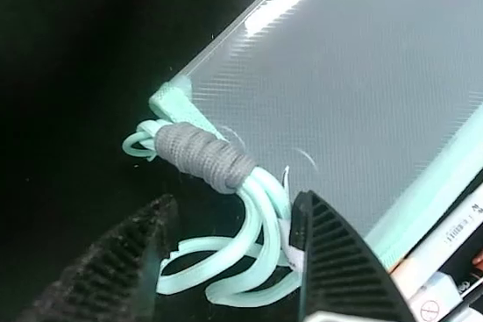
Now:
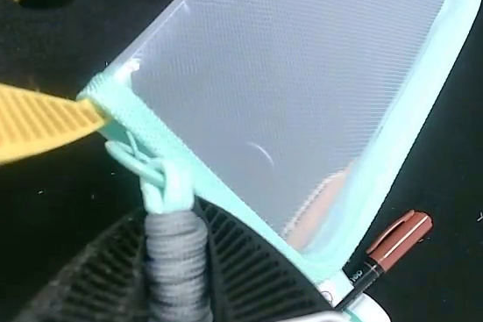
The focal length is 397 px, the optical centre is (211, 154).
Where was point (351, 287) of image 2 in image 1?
[460, 299]
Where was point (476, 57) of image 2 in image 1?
out of view
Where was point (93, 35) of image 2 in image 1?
[199, 3]
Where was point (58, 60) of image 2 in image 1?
[161, 27]
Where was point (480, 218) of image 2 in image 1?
out of view
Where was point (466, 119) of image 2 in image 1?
out of view
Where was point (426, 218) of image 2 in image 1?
out of view
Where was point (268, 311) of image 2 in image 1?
on the gripper
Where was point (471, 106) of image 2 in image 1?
out of view
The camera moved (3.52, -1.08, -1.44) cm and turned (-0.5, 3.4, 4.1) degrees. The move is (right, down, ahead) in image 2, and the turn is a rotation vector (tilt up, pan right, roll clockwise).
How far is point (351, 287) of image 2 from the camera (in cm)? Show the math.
In image 1: (460, 299)
Lens distortion: small
With the camera's turn undone = (460, 299) rotated by (0.5, -3.4, -4.1) degrees = (437, 273)
Disparity in x = 437 - 351 = 86 px
Pixels from centre = 437 - 211 = 226 px
Depth = (focal length · move right - pixels from centre · move ahead) / disparity = (397 · 3.52 - 226 · (-1.44)) / 86 = (1397.44 - (-325.44)) / 86 = 1722.88 / 86 = 20.0 cm
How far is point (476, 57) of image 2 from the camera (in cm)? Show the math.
In image 1: out of view, so can't triangulate
Depth ≈ 24.0 cm
